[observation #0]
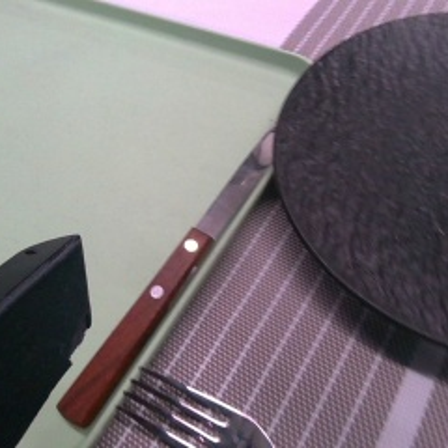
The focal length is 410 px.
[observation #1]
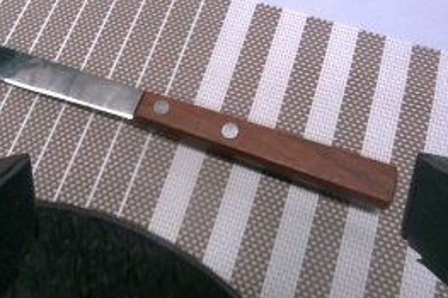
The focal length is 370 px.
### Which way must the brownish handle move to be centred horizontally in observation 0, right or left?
right

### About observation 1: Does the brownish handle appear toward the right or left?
right

